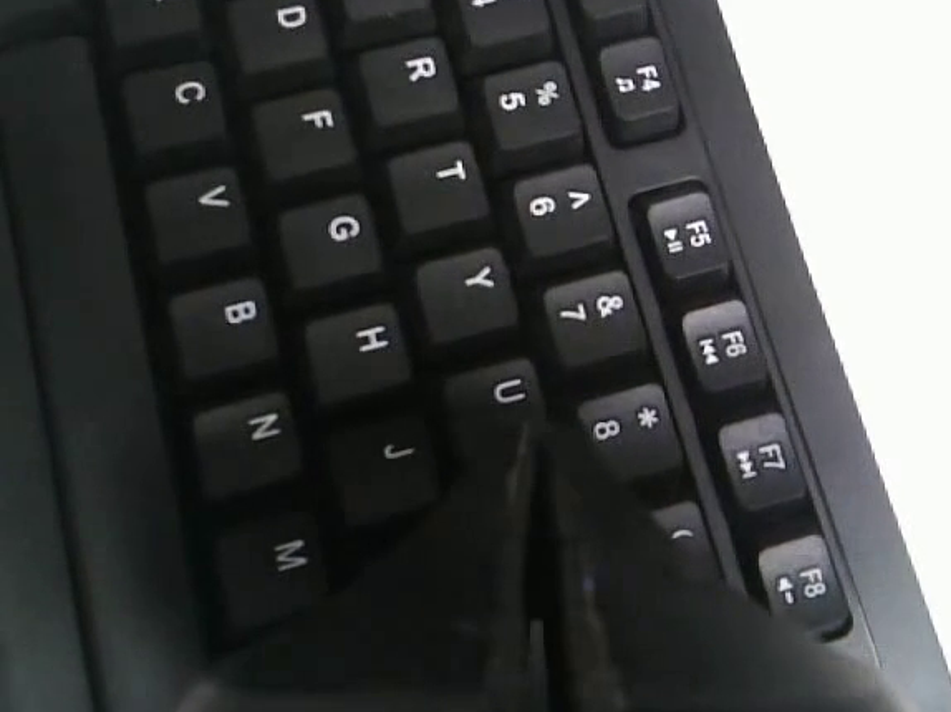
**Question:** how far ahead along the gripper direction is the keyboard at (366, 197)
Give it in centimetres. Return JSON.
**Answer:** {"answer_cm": 3.5}

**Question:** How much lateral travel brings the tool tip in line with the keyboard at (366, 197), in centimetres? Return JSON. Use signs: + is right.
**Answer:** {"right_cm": -2.9}

